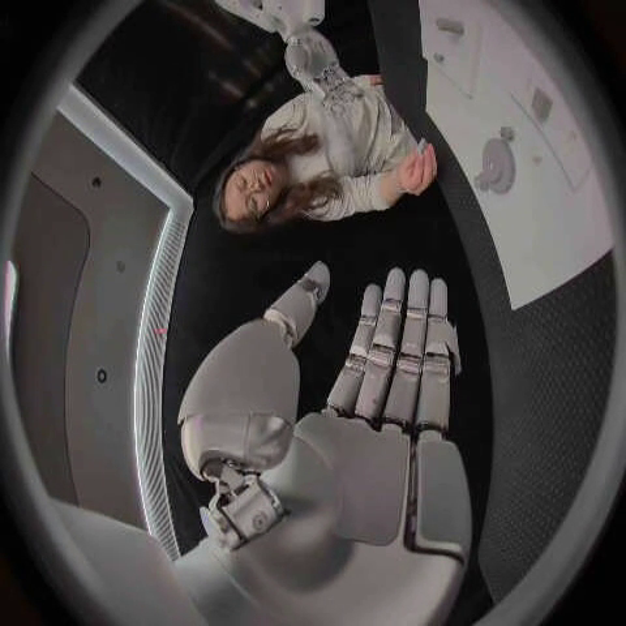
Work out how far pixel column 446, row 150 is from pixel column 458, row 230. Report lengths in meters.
Approximately 0.134 meters
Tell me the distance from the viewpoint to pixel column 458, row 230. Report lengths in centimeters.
Approximately 28.0 centimeters
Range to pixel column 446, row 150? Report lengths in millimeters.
Approximately 232 millimeters
